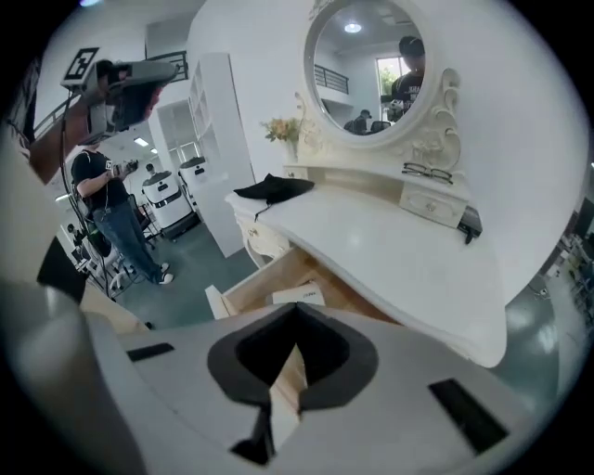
farthest of point (357,143) and point (294,168): point (294,168)
farthest of point (411,290) and point (329,117): point (329,117)
farthest of point (329,263) and point (358,223): point (358,223)
distance camera to point (358,147): 43.7 centimetres
point (329,263) distance from point (411,290): 14.1 centimetres
point (358,223) distance from point (294,168): 42.0 centimetres
